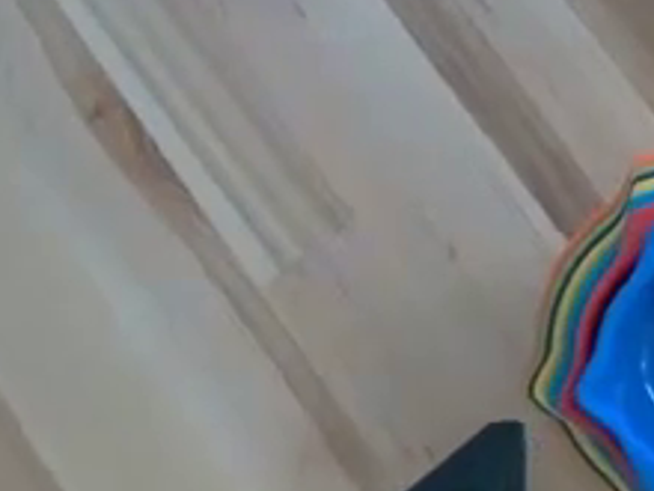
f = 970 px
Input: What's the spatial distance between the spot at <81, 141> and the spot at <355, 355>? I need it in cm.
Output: 12.0 cm
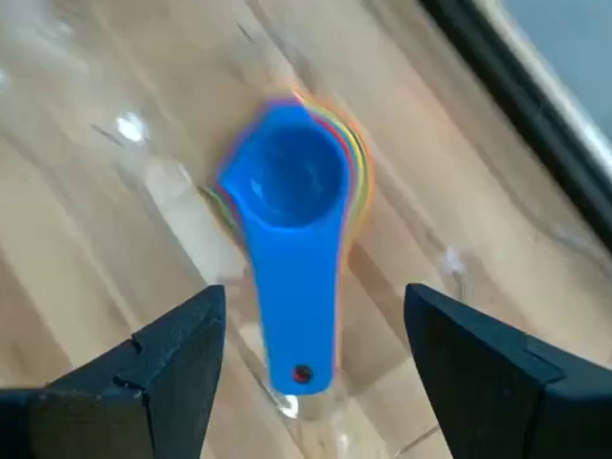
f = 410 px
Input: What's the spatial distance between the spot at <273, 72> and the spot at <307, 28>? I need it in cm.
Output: 3.7 cm
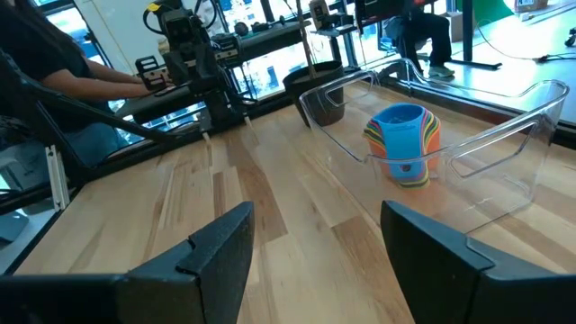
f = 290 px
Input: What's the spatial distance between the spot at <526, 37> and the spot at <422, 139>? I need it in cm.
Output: 390.5 cm
